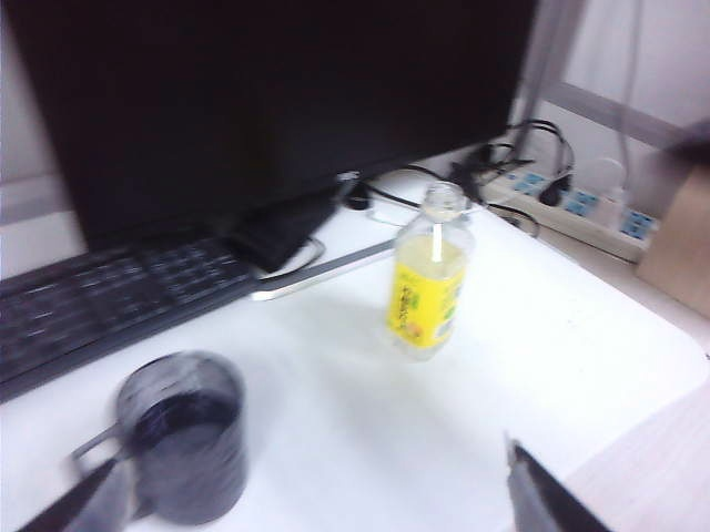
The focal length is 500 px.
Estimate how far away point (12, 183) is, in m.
0.459
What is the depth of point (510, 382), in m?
0.471
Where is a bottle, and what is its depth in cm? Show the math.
Pixel: (433, 248)
Edge pixels: (396, 262), (463, 278)
Span in pixels = sqrt((463 - 396)^2 + (278 - 262)^2) = 69 px
Physical span: about 5.7 cm
Distance = focal length * physical span / span in pixels = 500 * 5.7 / 69 = 41.3 cm
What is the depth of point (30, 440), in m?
0.381
